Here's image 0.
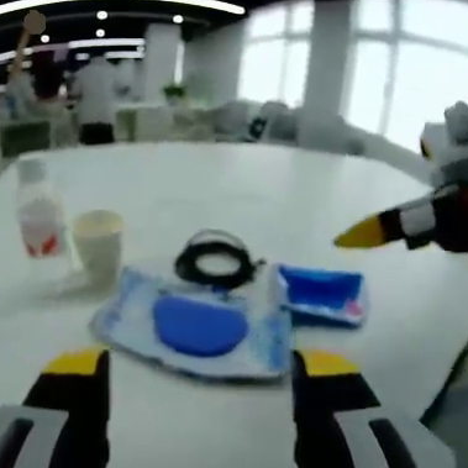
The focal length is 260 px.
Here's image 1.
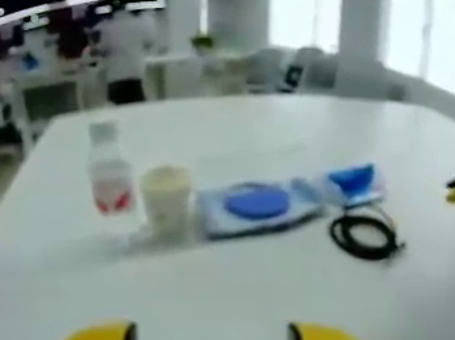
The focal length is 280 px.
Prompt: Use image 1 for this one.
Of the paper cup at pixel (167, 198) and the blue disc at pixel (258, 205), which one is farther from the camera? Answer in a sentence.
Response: Comparing the paper cup at pixel (167, 198) and the blue disc at pixel (258, 205), the more distant object is the blue disc.

